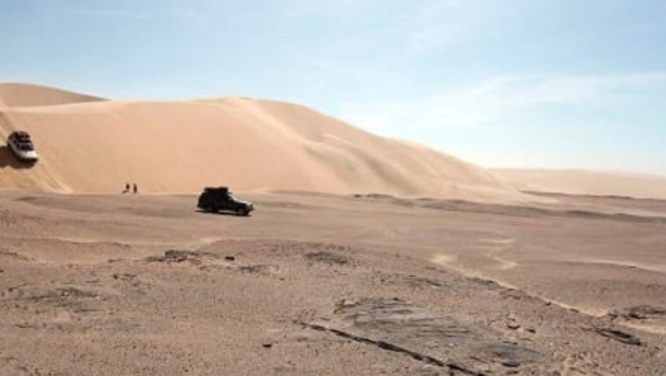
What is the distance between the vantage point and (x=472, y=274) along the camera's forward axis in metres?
17.2

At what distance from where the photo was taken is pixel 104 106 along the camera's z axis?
5621cm

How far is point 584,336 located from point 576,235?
19.3 meters

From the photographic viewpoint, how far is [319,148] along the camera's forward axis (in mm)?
63298

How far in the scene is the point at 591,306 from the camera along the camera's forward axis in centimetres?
1452

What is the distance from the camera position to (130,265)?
14.2 metres

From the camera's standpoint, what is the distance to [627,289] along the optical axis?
16223mm

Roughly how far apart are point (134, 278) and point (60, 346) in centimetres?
425

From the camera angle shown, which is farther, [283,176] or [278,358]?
[283,176]

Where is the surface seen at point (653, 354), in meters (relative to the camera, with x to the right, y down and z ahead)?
(4.56, 2.37, 10.67)

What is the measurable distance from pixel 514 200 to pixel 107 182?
114ft

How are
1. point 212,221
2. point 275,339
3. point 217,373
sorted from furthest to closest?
point 212,221 → point 275,339 → point 217,373

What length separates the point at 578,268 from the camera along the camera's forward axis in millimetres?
19166

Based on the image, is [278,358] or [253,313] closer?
[278,358]

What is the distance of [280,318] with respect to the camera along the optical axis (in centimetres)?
1097

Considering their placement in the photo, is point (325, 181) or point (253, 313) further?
point (325, 181)

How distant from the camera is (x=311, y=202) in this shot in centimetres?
3761

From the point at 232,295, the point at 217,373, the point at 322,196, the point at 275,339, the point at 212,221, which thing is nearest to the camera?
the point at 217,373

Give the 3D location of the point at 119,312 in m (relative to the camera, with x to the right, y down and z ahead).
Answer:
(-3.08, 1.79, 10.39)

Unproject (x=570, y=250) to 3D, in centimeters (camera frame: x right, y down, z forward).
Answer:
(773, 203, 2416)

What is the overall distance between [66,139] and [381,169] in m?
26.9

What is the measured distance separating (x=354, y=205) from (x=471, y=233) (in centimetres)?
1163

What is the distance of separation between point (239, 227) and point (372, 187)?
33.8 metres
